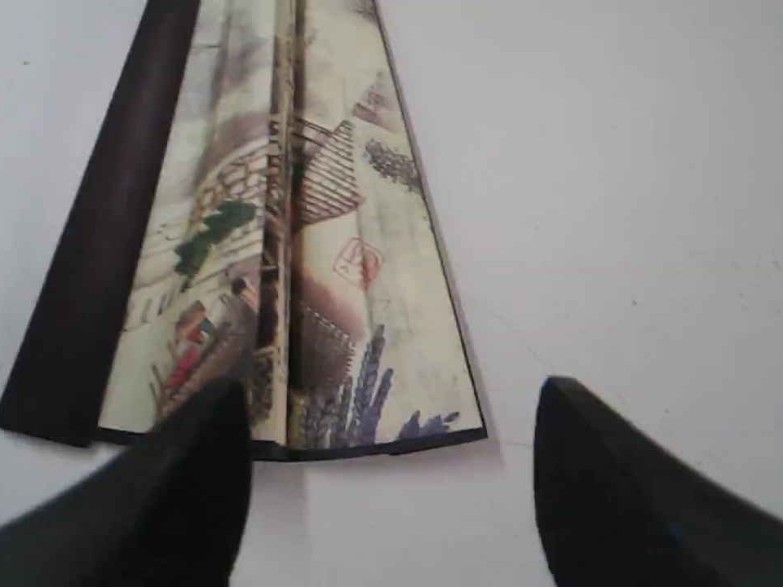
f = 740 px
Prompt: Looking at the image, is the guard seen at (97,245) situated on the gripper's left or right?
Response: Left.

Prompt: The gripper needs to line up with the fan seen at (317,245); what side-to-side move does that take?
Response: 2.2 cm left.

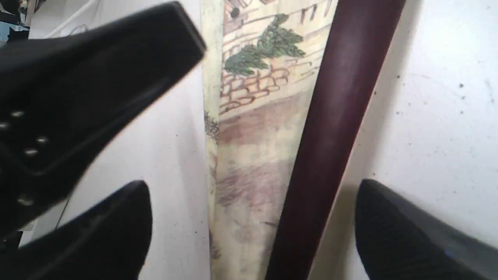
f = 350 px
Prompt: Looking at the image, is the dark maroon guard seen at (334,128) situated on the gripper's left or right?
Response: Right.

